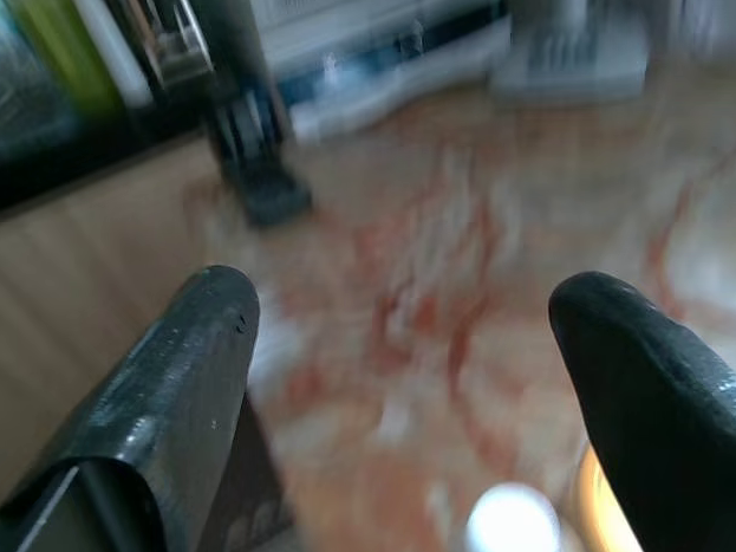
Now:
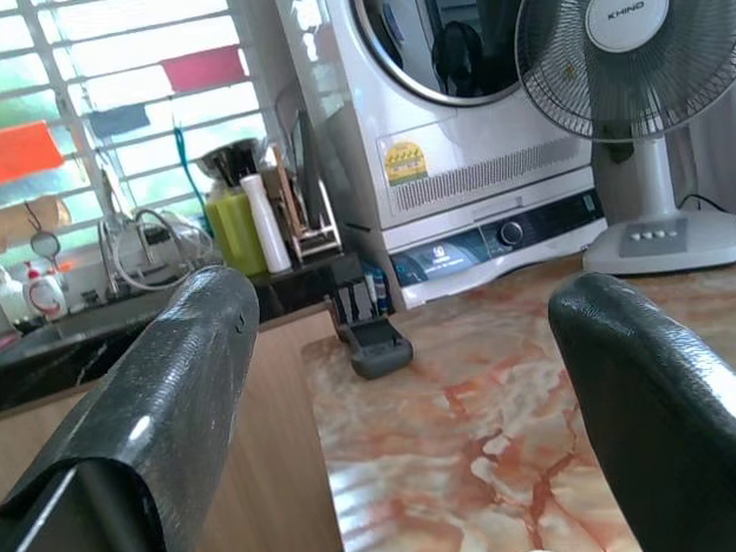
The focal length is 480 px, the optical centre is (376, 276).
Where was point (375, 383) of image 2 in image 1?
[273, 232]
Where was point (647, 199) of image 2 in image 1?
[560, 0]
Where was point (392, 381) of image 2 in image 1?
[292, 226]
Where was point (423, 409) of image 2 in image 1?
[330, 259]
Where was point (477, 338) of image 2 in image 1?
[380, 171]
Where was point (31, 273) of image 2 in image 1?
out of view
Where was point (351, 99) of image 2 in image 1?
out of view
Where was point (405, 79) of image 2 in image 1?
out of view
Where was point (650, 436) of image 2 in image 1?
on the gripper
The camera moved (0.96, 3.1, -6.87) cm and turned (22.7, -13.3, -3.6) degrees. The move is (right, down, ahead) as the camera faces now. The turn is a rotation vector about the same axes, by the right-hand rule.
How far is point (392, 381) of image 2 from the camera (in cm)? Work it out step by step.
Same point in image 1: (292, 226)
Lens distortion: small
Corrected for the turn = (292, 226) rotated by (-22.7, 13.3, 3.6) degrees = (402, 419)
Shift in y = 419 - 381 = 38 px
Pixels from centre = 419 - 276 = 143 px
Depth = (focal length × move down - pixels from centre × move ahead) / shift = (480 × 3.1 - 143 × (-6.87)) / 38 = (1488 - (-982.41)) / 38 = 2470.41 / 38 = 65.0 cm
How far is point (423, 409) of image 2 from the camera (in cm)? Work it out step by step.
Same point in image 1: (330, 259)
Lens distortion: small
Corrected for the turn = (330, 259) rotated by (-22.7, 13.3, 3.6) degrees = (439, 459)
Shift in y = 459 - 409 = 50 px
Pixels from centre = 459 - 276 = 183 px
Depth = (focal length × move down - pixels from centre × move ahead) / shift = (480 × 3.1 - 183 × (-6.87)) / 50 = (1488 - (-1257.21)) / 50 = 2745.21 / 50 = 54.9 cm
